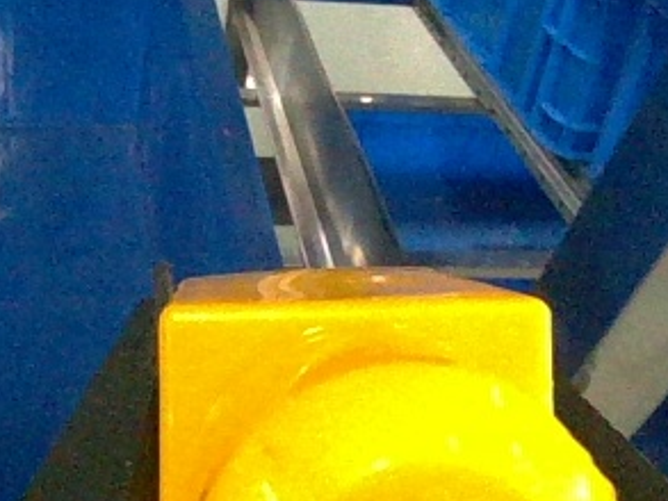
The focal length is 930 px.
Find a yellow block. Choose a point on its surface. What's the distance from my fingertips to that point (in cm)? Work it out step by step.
Where the fingertips would meet: at (307, 339), depth ≈ 10.0 cm
Yellow block: at (368, 463), depth ≈ 6.1 cm
Forward = object depth - fingertip depth = 6.1 - 10.0 = -3.9 cm
Right of the fingertips ≈ 0.1 cm
Down from the fingertips ≈ -0.1 cm
Total distance = √(forward² + right² + down²) = √((-3.9)² + 0.1² + (-0.1)²) = 3.9 cm
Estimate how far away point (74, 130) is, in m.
0.641
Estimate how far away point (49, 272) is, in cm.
53.8
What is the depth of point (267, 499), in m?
0.063
